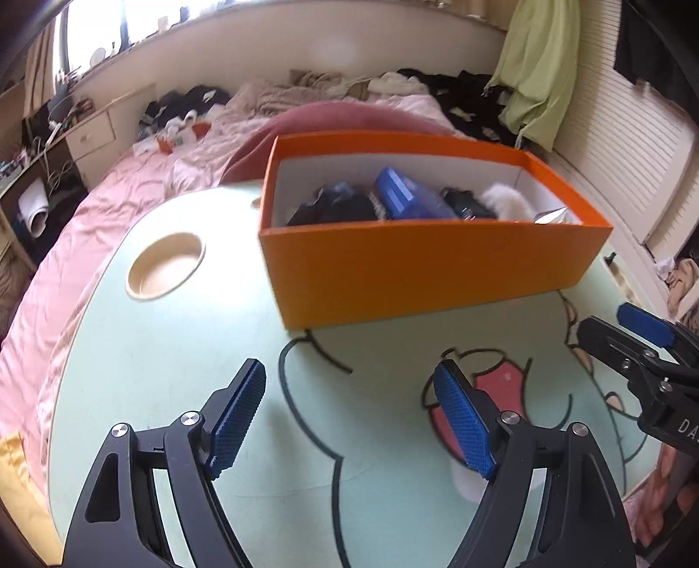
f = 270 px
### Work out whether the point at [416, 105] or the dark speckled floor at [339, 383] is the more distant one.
dark speckled floor not found

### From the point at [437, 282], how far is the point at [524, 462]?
10.1 cm

